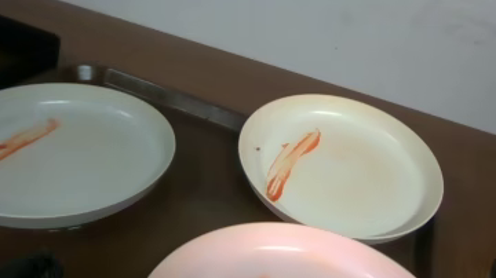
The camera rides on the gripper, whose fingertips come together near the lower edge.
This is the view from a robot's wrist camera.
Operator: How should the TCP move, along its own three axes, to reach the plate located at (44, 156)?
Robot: The gripper should go 0.194m to the left, 0.122m down and 0.253m forward.
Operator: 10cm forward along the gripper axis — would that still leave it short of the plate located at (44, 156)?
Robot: Yes.
